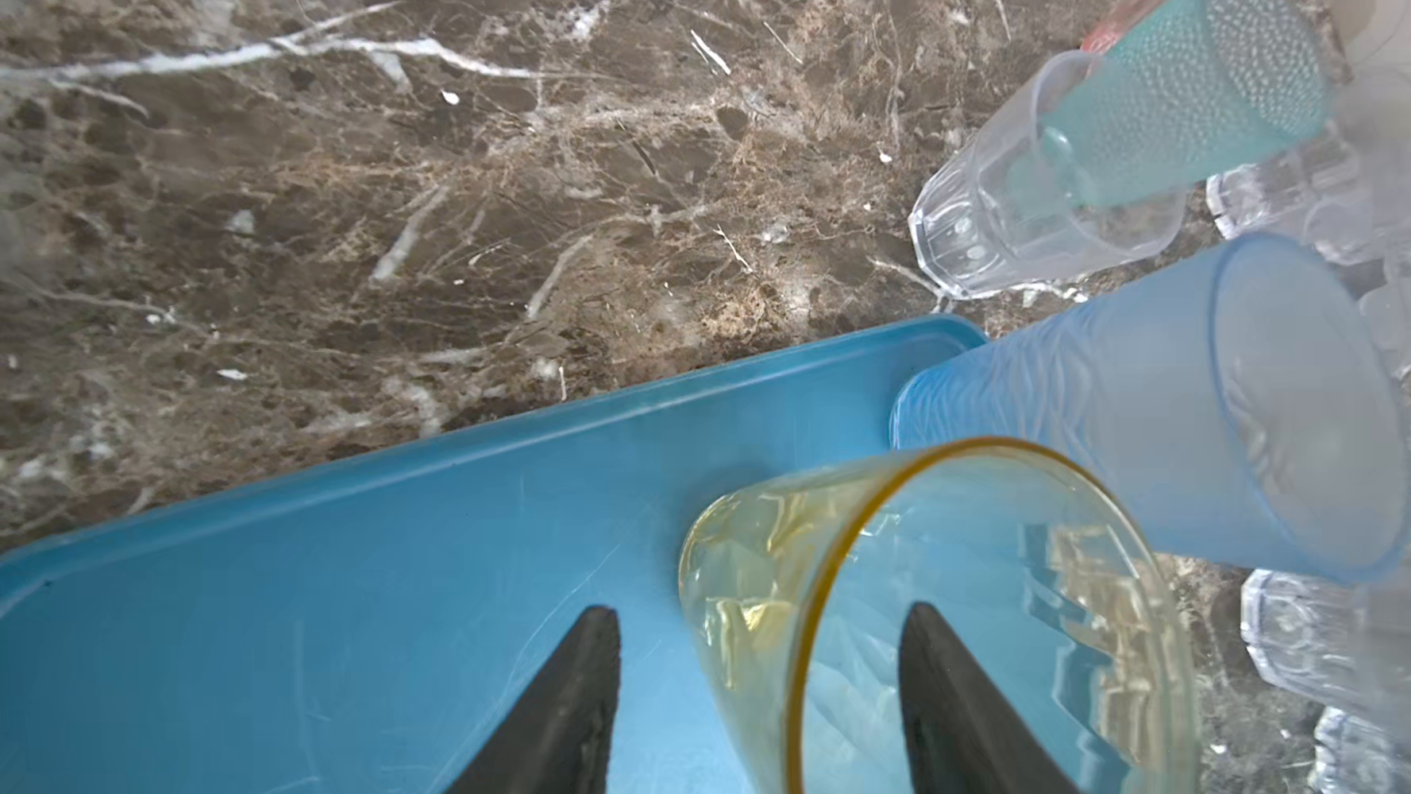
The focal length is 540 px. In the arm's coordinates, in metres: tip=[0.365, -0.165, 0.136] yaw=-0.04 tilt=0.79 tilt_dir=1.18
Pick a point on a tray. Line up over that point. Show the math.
Tray: at (278, 644)
Where the gripper would land: (752, 644)
Error right in the picture: about -0.111 m
Error up in the picture: about -0.017 m
Picture right, in the arm's axes = (cos(yaw), sin(yaw)) = (cos(-0.04), sin(-0.04)) = (0.999, -0.040)
Picture up, in the arm's axes = (-sin(yaw), cos(yaw)) = (0.040, 0.999)
Move = error right * picture right + error up * picture up = -0.111 * (0.999, -0.040) + (-0.017) * (0.040, 0.999) = (-0.112, -0.013) m
New position = tip + move = (0.365, -0.165) + (-0.112, -0.013) = (0.253, -0.178) m
Length of the move = sqrt((-0.112)^2 + (-0.013)^2) = 0.113 m
Lined up before moving (within 0.02 m)? 0.113 >= 0.02, so no
